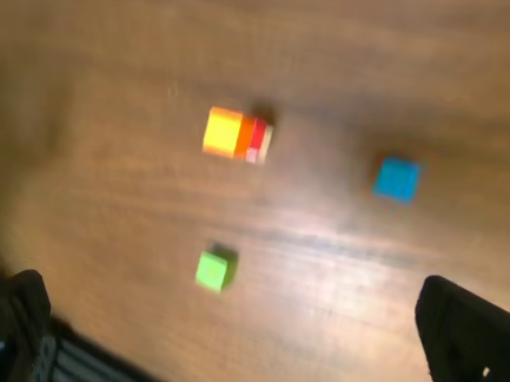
[request] To pick up the small blue cube, how wide is it across?
[reply] Around 0.029 metres.
